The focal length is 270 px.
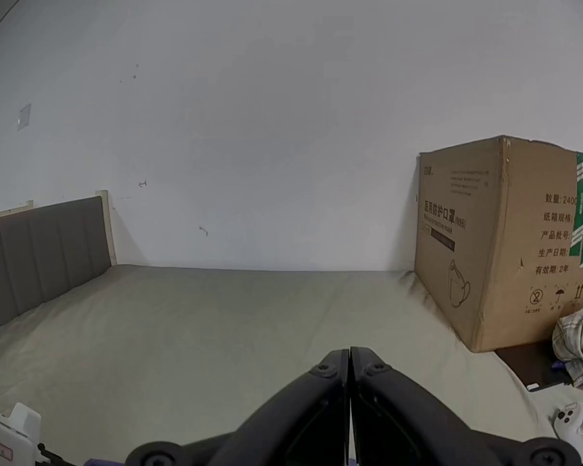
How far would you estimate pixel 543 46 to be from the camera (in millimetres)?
717

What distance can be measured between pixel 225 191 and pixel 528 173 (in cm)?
107.4

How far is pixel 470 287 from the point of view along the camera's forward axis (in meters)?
0.546

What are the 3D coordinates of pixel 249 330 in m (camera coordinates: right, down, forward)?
(-0.118, 0.256, 0.700)

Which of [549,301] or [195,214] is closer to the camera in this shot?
[549,301]

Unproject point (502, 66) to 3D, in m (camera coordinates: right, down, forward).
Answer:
(0.888, -0.766, 0.812)

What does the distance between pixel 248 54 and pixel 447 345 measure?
1.280m

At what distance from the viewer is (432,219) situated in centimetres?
84.6

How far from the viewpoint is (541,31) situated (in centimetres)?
69.4

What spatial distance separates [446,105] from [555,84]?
672 millimetres

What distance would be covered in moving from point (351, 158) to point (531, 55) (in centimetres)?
105.4

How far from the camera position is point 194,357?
584mm

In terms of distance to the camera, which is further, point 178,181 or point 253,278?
point 178,181

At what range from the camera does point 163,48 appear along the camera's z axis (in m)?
1.078

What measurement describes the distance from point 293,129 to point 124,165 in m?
0.878

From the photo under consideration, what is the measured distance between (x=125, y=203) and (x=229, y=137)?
0.652 meters

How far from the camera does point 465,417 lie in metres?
0.330

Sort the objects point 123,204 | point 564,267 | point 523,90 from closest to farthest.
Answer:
point 564,267 < point 523,90 < point 123,204

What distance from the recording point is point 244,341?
0.649 metres

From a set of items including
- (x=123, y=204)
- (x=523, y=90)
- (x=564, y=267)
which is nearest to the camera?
(x=564, y=267)

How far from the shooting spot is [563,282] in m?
0.413

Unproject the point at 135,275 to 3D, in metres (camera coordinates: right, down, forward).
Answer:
(-0.722, 0.186, 1.140)

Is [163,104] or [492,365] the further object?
[163,104]
